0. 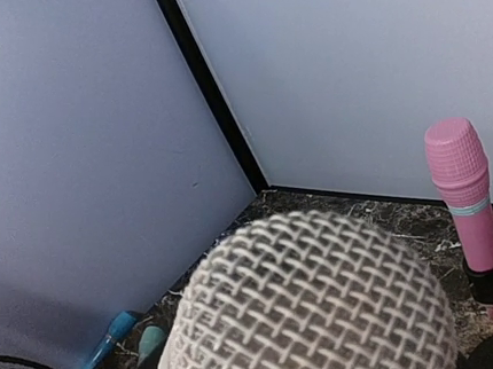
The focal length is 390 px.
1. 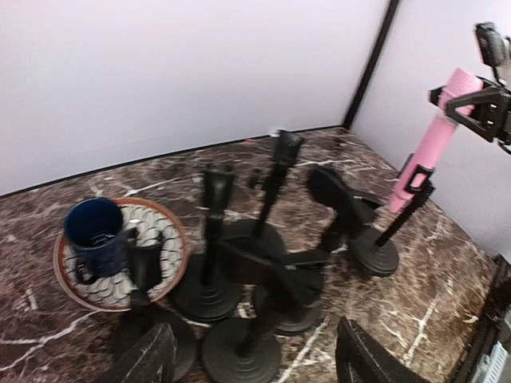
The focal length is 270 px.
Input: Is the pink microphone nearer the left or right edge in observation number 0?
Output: Right
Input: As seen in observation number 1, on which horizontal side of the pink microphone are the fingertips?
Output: Left
